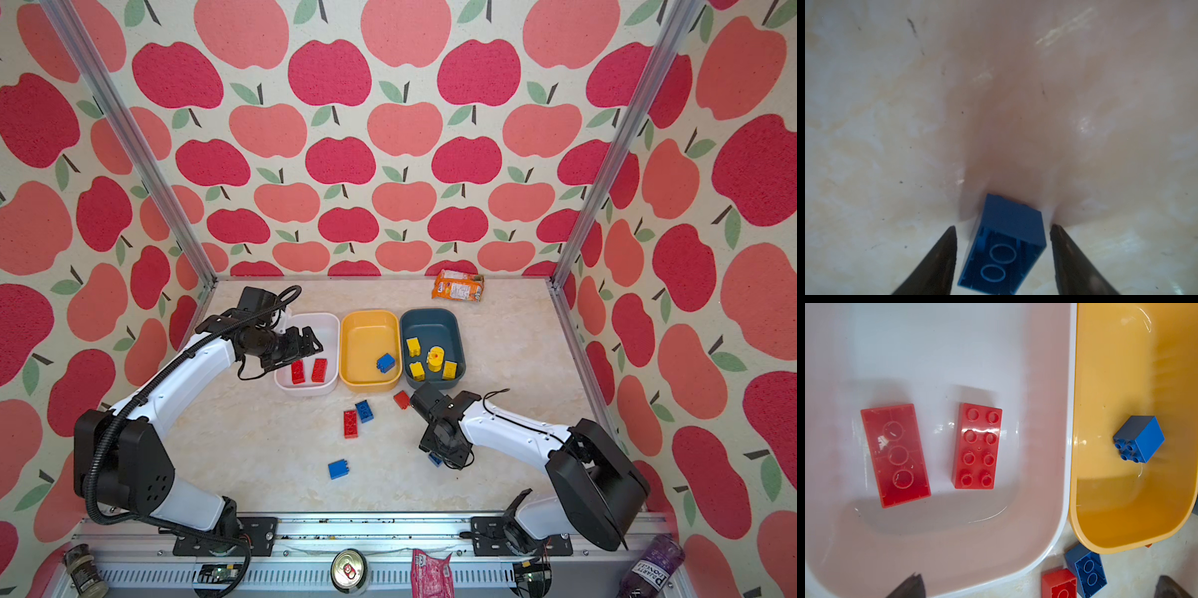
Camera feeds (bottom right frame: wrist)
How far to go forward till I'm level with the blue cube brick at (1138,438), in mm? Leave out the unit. 177
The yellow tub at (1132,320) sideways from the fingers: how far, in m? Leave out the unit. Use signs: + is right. +0.110
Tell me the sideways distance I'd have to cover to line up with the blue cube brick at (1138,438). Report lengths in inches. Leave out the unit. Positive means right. +4.2
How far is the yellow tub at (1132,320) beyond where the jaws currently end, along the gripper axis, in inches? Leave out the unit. 9.9
